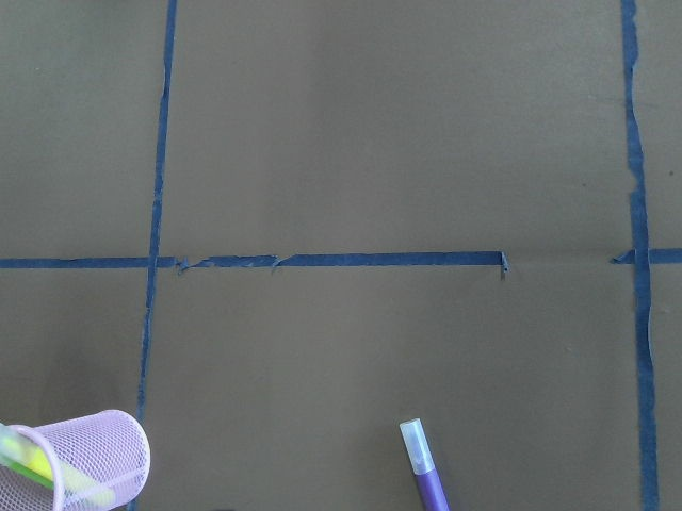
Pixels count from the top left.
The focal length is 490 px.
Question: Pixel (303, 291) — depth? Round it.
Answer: 41 centimetres.

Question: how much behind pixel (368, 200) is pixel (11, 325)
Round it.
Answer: 10 centimetres.

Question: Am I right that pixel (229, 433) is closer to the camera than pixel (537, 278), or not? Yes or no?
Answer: No.

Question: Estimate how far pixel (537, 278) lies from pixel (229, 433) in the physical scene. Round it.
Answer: 27 centimetres.

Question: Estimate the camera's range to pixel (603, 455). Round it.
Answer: 33 centimetres.

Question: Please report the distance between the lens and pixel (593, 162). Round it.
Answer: 35 centimetres.

